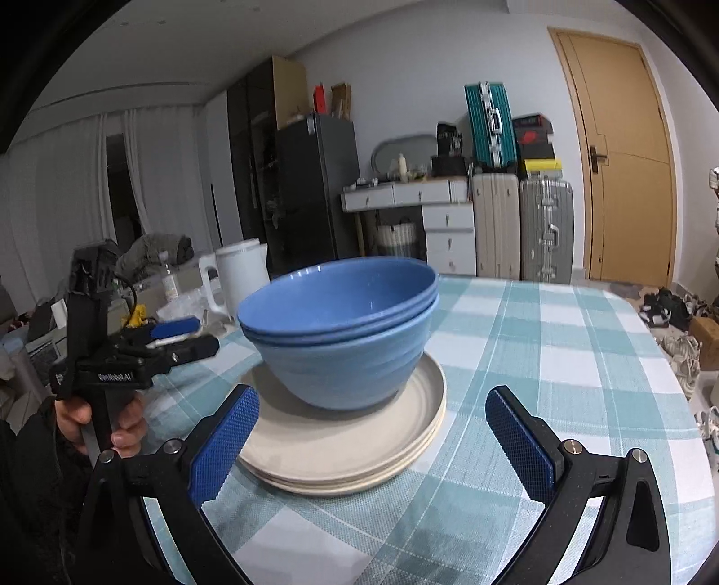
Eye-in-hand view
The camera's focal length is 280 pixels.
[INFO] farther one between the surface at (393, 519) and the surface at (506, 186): surface at (506, 186)
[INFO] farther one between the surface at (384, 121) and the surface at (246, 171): surface at (246, 171)
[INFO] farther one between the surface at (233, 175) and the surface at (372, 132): surface at (233, 175)
